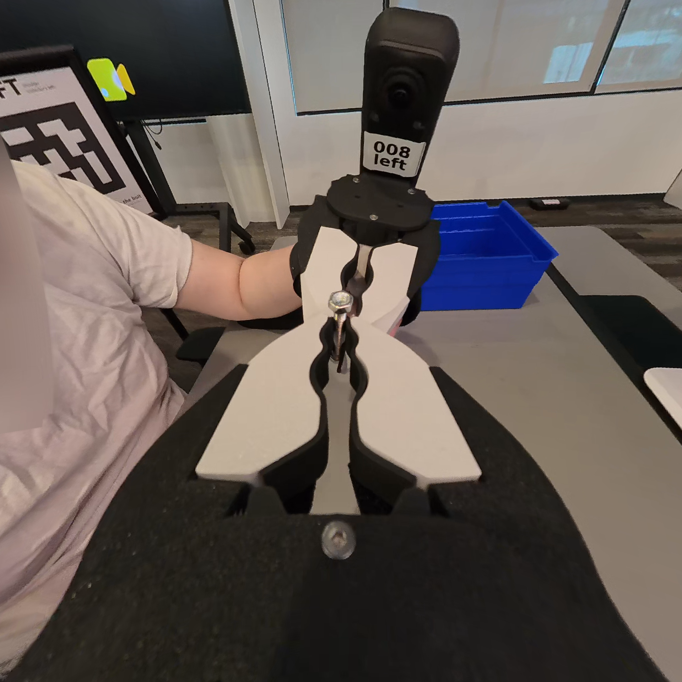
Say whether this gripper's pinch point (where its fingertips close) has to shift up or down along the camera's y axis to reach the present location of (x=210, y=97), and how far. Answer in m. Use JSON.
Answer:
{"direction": "up", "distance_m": 1.061}

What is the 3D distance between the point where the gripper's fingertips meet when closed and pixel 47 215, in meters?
0.343

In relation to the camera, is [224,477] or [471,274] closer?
[224,477]

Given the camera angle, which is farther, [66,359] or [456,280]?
[456,280]

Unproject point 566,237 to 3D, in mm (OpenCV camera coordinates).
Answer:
(500, -230, 636)

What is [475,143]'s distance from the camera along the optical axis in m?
2.363

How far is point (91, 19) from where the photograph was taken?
3.601 ft

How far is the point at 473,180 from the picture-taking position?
2.552 meters

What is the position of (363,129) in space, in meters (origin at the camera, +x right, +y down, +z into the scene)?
(0.014, -0.131, 0.177)

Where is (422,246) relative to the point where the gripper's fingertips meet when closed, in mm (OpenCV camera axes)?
(53, -51, 40)

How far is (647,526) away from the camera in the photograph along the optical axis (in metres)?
0.253

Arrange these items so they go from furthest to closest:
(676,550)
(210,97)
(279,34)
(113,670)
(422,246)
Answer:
(279,34), (210,97), (676,550), (422,246), (113,670)

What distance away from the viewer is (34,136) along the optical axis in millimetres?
517

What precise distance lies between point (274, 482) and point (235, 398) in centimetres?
2.7

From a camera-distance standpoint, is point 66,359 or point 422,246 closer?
point 422,246

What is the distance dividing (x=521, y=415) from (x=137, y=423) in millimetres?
459

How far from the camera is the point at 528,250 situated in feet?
1.485

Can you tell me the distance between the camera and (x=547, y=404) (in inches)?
13.58

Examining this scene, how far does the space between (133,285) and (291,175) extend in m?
2.663

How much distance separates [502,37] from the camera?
198.7 cm

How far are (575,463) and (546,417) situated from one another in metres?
0.054

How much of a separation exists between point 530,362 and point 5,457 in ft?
1.863

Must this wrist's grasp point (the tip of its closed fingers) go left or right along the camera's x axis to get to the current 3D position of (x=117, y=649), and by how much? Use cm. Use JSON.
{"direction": "left", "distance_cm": 2.9}

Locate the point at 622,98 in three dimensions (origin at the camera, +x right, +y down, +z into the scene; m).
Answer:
(2.075, -1.785, 2.107)

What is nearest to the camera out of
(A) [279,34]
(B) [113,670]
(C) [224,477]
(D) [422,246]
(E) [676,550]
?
(B) [113,670]

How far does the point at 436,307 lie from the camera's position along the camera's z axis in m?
0.479

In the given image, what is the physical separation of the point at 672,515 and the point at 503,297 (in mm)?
303
